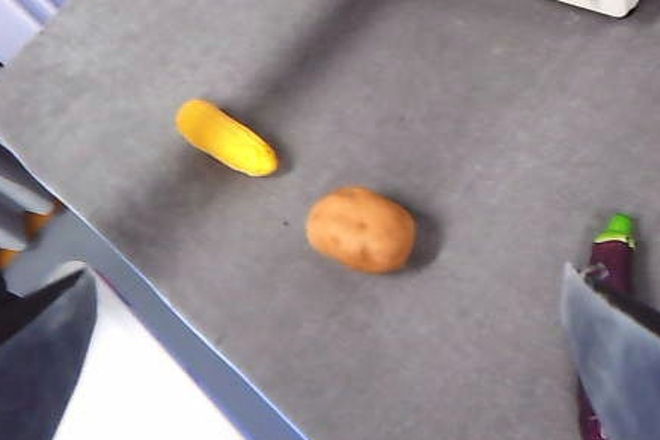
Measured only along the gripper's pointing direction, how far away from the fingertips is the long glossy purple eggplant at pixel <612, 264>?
27.7 cm.
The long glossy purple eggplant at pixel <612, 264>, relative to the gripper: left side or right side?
Right.
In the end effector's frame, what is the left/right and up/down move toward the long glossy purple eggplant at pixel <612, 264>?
18.1 cm right, 15.8 cm down.
